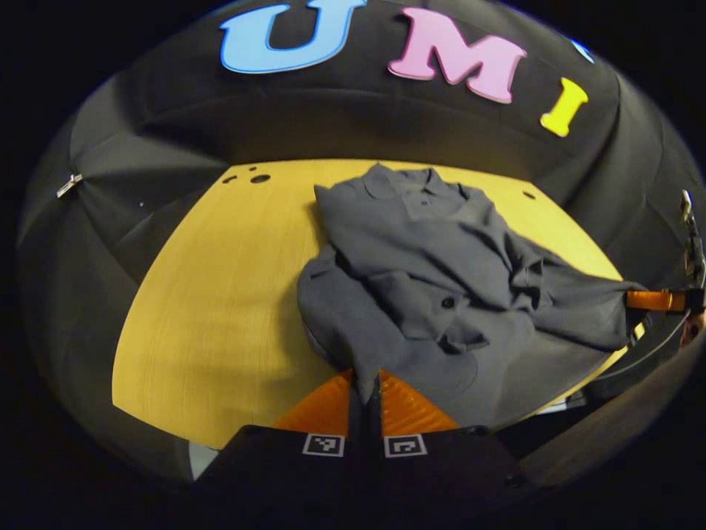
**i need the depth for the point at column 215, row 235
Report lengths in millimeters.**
approximately 407 millimeters

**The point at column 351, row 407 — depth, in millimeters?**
approximately 100 millimeters

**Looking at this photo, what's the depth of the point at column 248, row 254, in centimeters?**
approximately 36.2 centimeters

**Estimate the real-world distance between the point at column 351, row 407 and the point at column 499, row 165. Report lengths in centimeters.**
approximately 82.4 centimeters

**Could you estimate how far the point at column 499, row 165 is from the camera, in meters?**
approximately 0.596 meters

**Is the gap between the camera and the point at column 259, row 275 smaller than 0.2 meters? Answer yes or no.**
no

